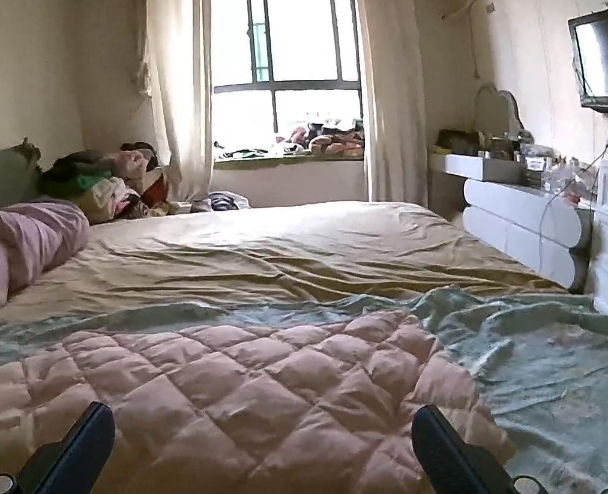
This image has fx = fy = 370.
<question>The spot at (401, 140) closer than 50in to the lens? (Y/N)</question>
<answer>N</answer>
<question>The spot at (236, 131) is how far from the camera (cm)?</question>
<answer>The camera is 343.8cm from the spot at (236, 131).</answer>
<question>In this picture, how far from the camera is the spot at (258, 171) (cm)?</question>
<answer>Estimated at 300.2cm.</answer>
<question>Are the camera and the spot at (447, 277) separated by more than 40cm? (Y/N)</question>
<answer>Y</answer>
